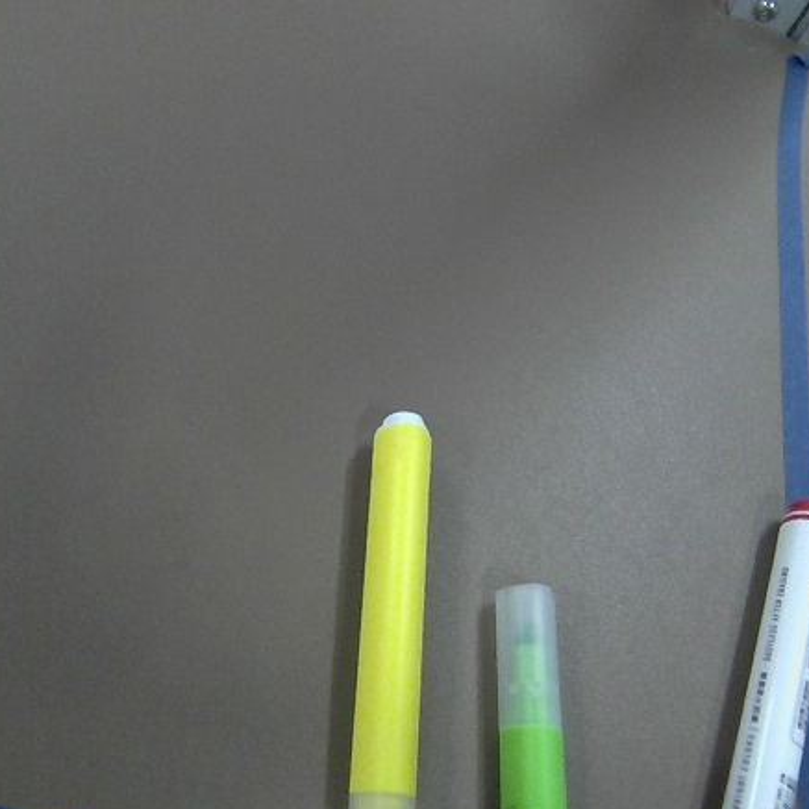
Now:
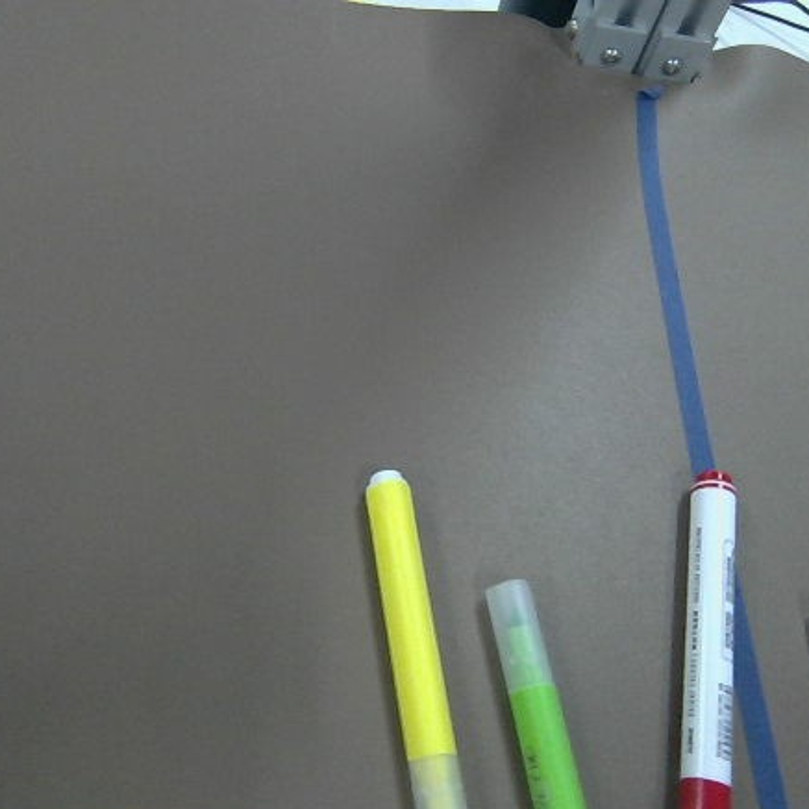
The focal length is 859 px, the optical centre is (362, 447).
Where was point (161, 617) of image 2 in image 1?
out of view
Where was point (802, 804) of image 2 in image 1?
out of view
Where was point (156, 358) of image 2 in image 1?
out of view
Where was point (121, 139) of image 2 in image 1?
out of view
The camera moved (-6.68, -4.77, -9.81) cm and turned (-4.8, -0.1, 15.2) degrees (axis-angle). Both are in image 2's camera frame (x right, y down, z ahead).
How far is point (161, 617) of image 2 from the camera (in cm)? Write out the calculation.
Same point in image 1: out of view, so can't triangulate
Depth by eye ≈ 31.1 cm
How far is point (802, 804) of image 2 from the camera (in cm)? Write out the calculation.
Same point in image 1: out of view, so can't triangulate
Depth by eye ≈ 30.0 cm
